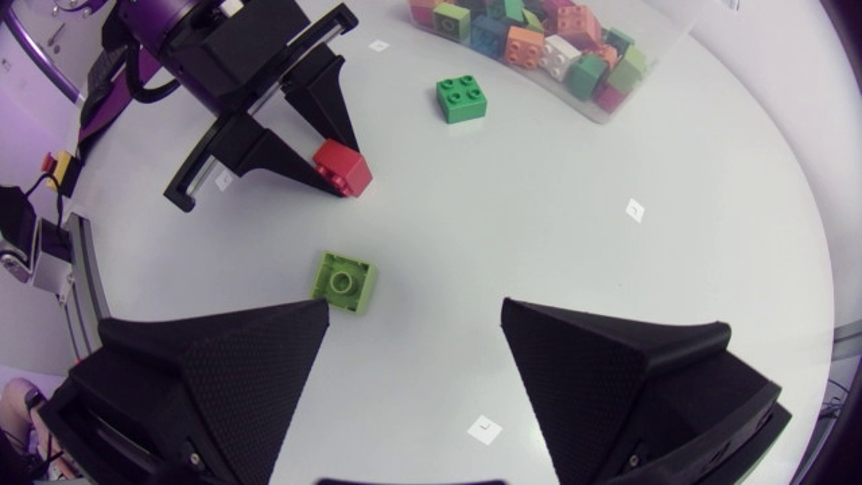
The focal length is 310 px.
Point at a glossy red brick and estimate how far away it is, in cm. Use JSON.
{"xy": [344, 167], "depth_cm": 19.0}
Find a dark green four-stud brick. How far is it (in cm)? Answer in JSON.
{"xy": [461, 97], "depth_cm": 21.2}
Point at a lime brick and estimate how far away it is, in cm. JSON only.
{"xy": [346, 282], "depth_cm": 18.7}
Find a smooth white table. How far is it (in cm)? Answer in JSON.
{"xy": [566, 271], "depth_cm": 18.9}
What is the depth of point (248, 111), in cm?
14.4
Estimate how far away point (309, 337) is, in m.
0.09
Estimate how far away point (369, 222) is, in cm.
20.9
